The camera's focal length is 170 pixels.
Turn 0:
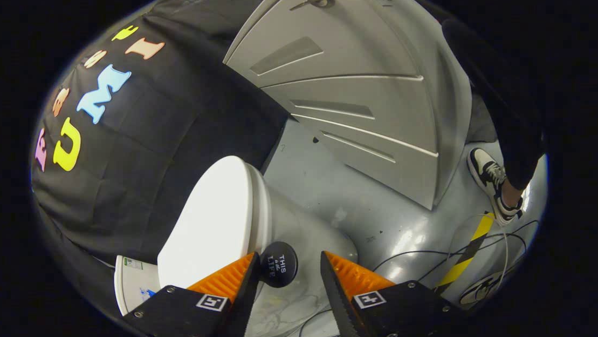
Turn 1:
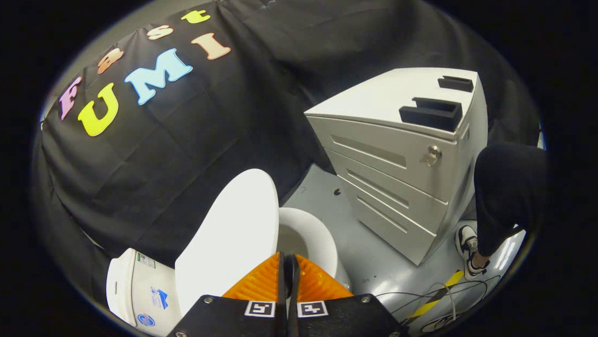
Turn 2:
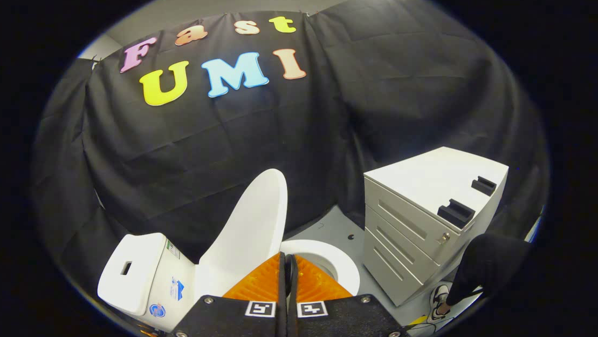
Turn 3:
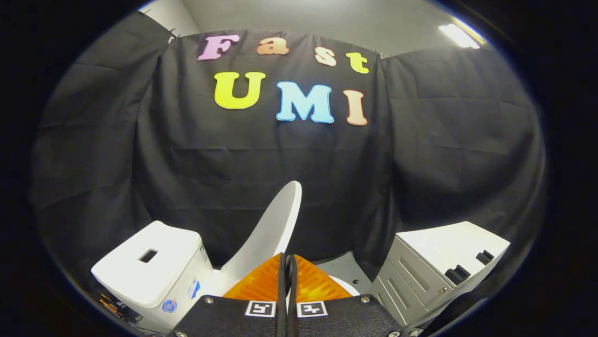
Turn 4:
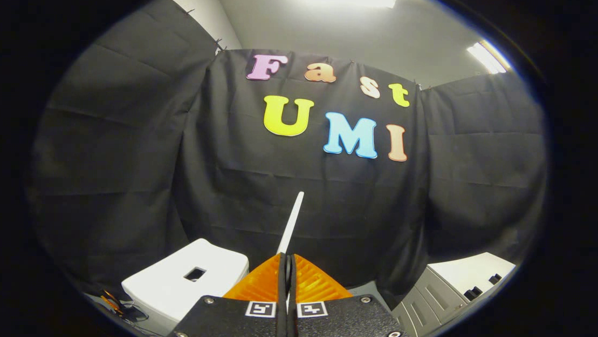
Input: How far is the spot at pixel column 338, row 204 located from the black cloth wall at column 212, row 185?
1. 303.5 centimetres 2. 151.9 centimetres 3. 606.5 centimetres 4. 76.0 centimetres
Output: 4
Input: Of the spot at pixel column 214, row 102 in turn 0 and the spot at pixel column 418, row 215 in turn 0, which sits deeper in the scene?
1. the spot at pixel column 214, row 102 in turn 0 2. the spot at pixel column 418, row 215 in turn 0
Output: 1
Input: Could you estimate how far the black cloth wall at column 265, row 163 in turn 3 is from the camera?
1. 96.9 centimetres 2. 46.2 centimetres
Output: 1
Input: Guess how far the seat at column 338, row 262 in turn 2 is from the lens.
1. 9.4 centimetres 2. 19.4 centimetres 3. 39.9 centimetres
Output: 3
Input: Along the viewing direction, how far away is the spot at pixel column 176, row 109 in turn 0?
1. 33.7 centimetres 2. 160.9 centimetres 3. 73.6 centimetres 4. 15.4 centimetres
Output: 3
